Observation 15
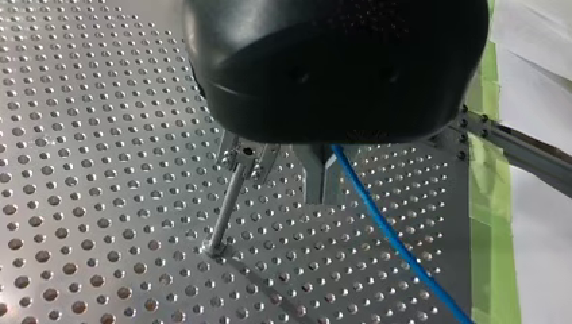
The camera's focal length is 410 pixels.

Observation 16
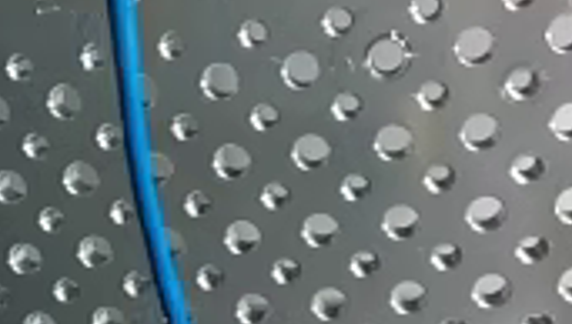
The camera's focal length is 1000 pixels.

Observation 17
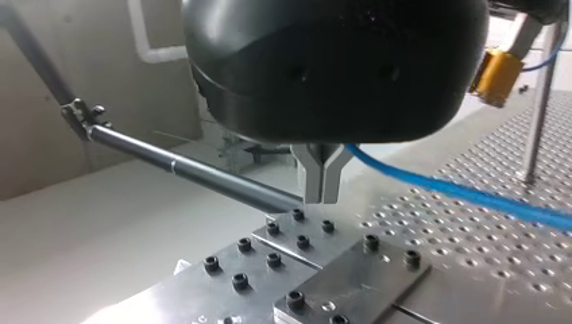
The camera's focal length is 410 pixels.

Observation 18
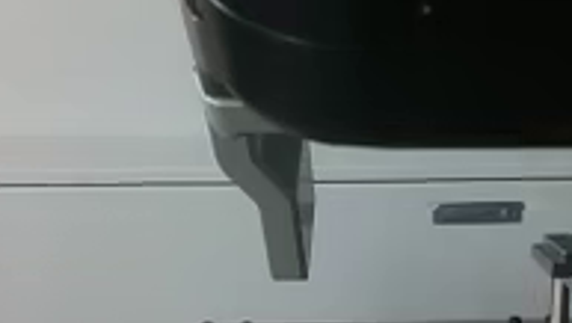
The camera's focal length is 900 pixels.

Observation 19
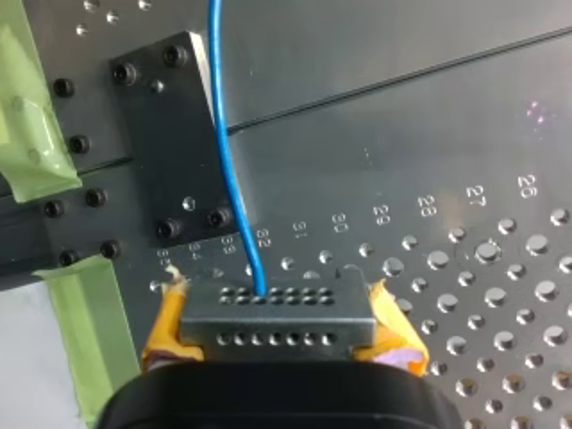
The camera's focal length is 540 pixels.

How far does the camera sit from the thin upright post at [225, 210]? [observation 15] Approximately 27.6 cm
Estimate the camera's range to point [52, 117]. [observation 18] Approximately 136.1 cm
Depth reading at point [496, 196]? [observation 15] Approximately 45.9 cm
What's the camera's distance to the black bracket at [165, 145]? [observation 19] Approximately 27.2 cm
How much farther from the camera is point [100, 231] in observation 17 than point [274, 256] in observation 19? 144.5 cm
